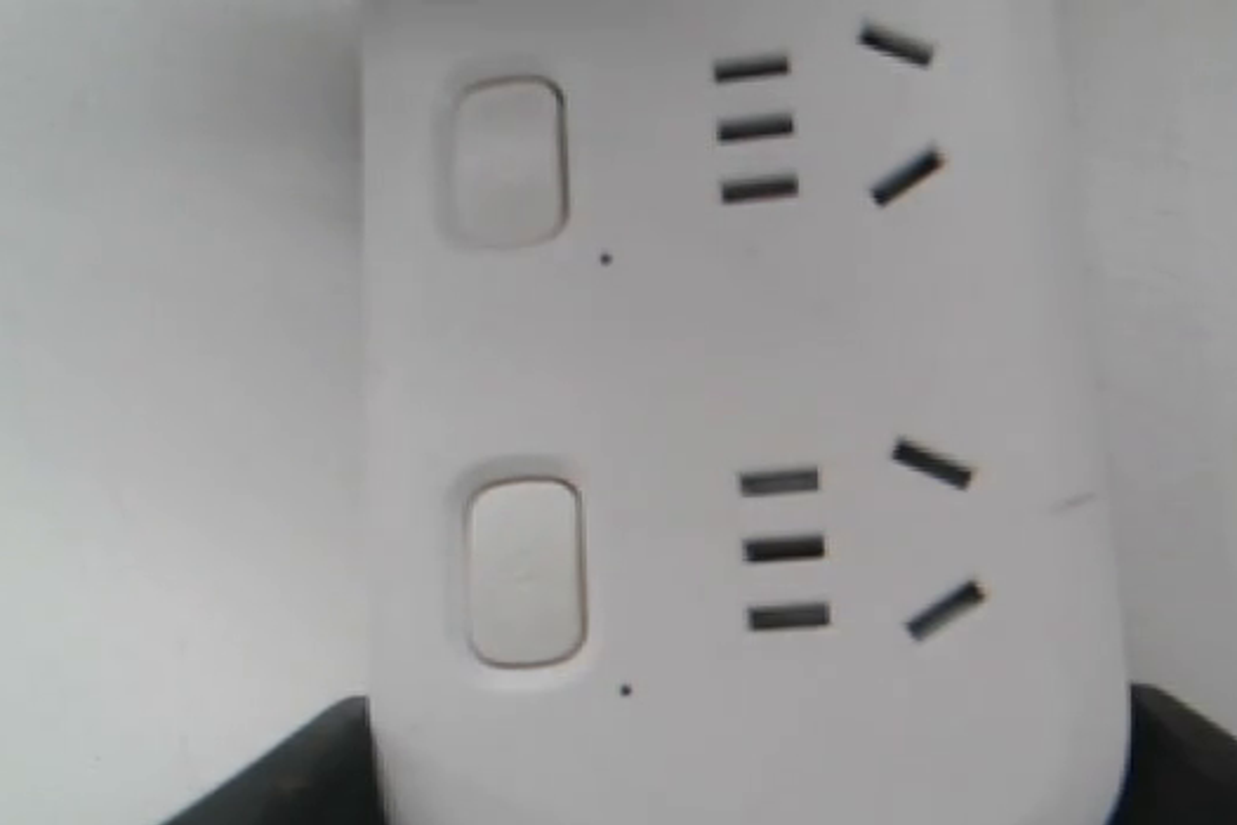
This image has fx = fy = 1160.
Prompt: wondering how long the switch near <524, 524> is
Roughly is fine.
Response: 17mm

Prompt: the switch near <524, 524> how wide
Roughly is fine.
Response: 11mm

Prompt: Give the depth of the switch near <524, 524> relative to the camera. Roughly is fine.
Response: 107mm

